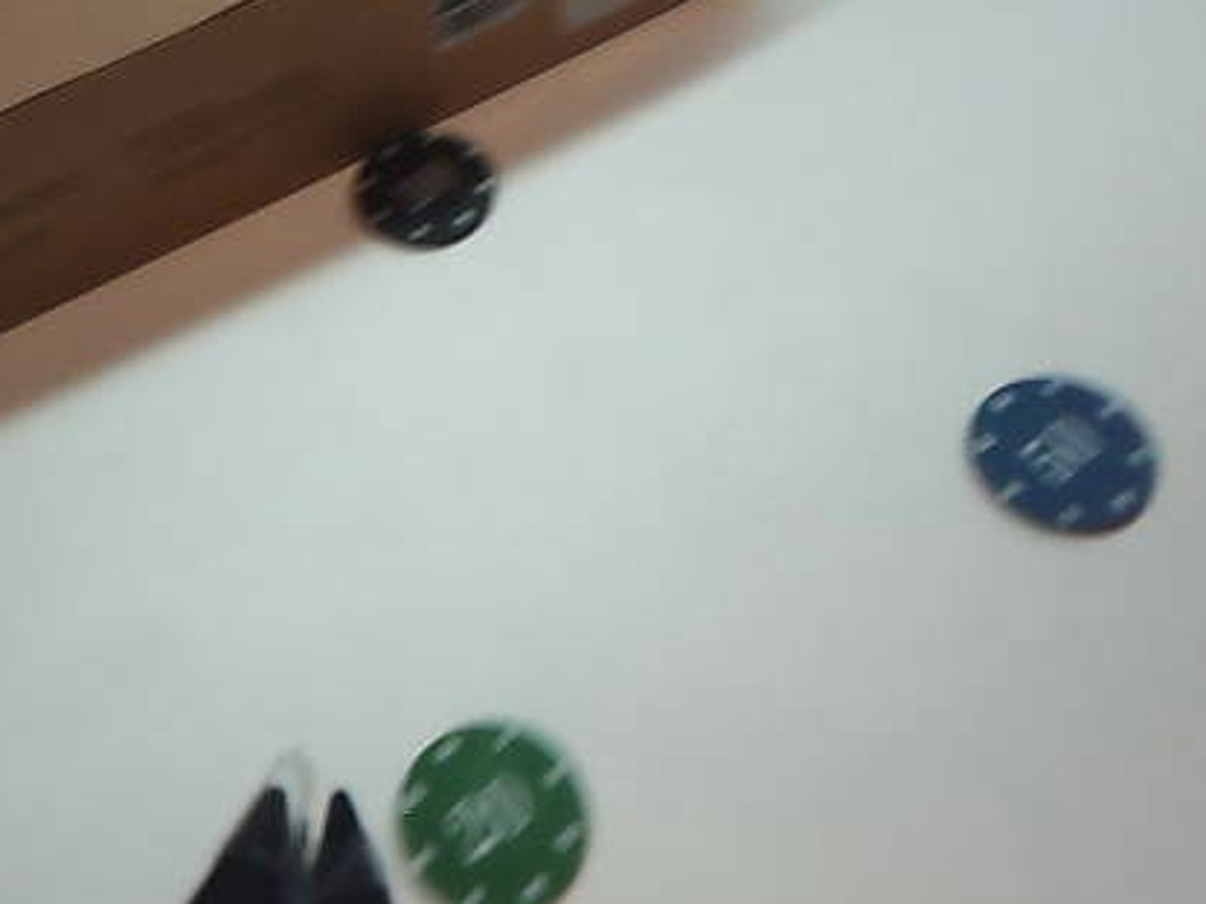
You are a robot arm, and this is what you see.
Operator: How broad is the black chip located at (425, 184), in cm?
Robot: In reality, the black chip located at (425, 184) is 3.6cm wide.
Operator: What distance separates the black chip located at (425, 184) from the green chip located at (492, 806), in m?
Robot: The distance separating the black chip located at (425, 184) and the green chip located at (492, 806) is roughly 0.162m.
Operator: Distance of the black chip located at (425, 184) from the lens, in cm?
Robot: The depth of the black chip located at (425, 184) is 35.6cm.
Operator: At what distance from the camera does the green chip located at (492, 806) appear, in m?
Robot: Seen from the camera, the green chip located at (492, 806) lies at a depth of 0.266m.
